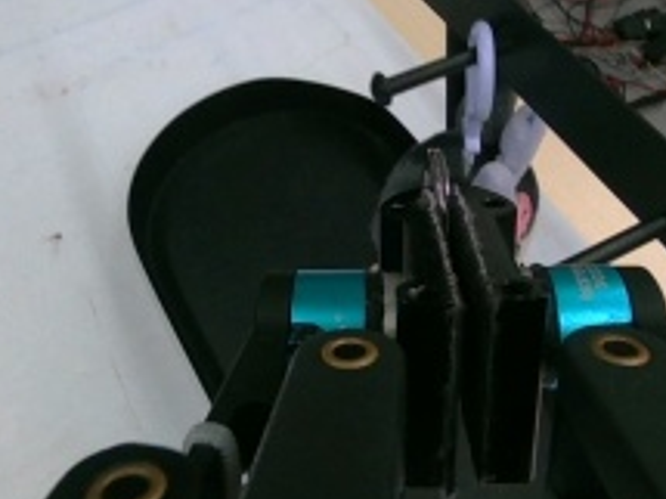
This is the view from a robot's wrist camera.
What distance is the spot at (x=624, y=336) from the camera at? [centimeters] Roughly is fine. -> I'd estimate 7 cm.
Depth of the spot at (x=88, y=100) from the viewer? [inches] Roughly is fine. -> I'd say 17 in.
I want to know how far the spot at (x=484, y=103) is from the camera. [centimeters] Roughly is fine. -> The spot at (x=484, y=103) sits about 18 cm away.
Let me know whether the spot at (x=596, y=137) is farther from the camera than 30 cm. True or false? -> false
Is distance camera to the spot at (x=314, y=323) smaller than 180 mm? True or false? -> true
